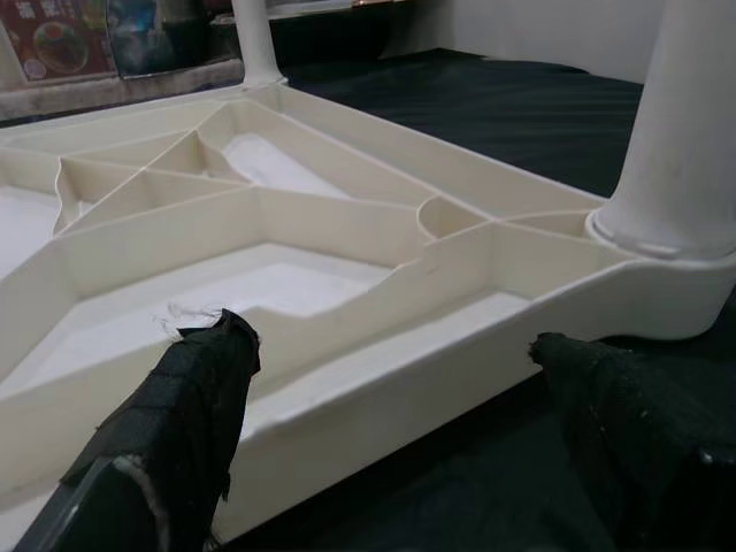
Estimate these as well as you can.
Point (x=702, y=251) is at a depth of 15.7 cm.
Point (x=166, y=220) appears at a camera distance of 22.6 cm.
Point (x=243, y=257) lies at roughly 23.9 cm from the camera.
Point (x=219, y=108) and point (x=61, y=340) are 26.4 cm apart.
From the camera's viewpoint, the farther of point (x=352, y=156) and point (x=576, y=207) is point (x=352, y=156).
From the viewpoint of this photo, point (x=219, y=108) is 39.5 cm away.
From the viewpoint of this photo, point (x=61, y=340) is 19.4 cm away.
